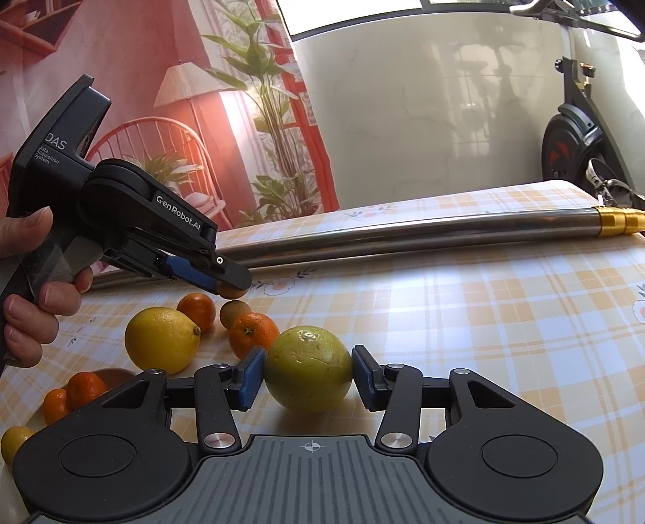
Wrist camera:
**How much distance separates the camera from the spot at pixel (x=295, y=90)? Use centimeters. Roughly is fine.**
98

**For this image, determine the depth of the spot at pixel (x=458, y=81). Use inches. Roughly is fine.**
37

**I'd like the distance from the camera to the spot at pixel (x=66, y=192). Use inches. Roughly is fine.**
4

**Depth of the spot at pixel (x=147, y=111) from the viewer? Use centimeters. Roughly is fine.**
66

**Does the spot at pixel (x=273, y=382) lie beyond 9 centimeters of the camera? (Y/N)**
Y

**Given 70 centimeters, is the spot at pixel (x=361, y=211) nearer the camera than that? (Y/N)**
Y

